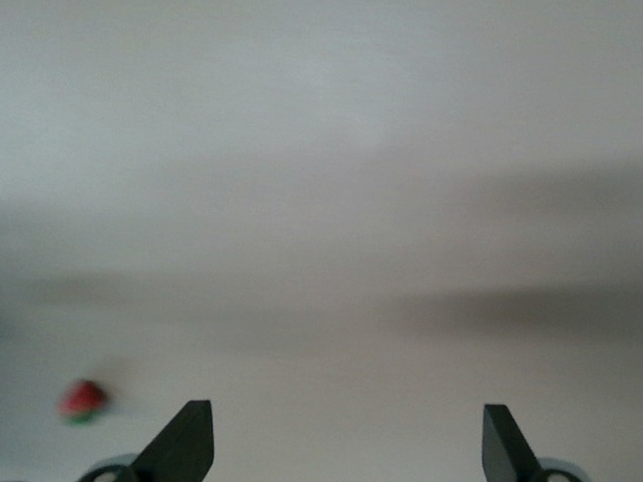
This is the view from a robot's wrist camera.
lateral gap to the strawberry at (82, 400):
25 cm to the left
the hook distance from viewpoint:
not visible
